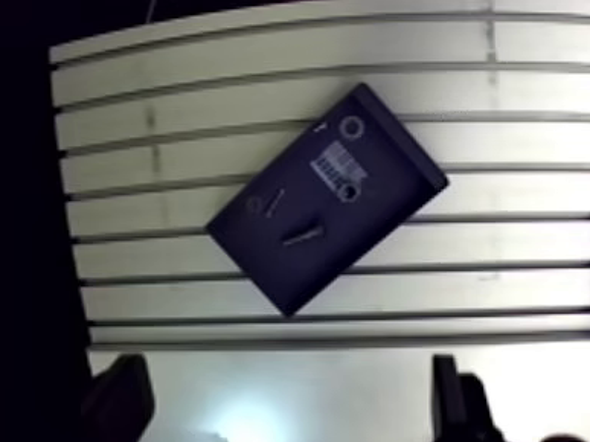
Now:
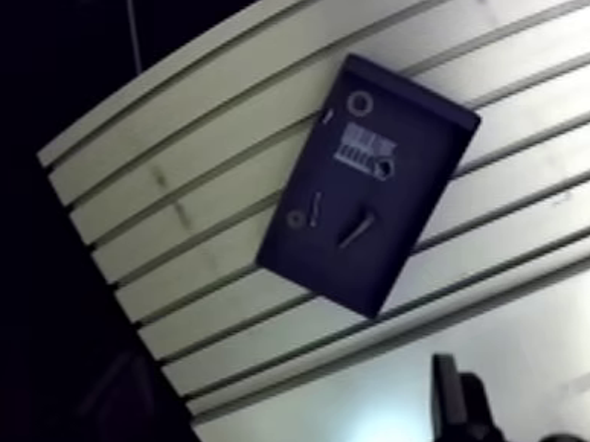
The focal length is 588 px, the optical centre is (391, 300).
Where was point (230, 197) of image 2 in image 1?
[205, 161]
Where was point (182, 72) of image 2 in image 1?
[210, 33]
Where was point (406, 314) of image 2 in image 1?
[316, 324]
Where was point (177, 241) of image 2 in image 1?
[142, 181]
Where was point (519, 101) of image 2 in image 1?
[487, 180]
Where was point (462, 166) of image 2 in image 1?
[417, 216]
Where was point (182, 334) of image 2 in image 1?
[111, 266]
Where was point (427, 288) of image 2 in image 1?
[344, 309]
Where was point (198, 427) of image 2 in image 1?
[92, 354]
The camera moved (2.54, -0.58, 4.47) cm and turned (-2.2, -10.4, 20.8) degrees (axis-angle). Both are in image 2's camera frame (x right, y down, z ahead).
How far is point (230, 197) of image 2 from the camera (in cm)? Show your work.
Same point in image 1: (205, 161)
Lens distortion: too large to triangulate
Depth by eye ≈ 54.0 cm
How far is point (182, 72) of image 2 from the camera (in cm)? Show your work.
Same point in image 1: (210, 33)
Lens distortion: too large to triangulate
Depth by eye ≈ 50.0 cm
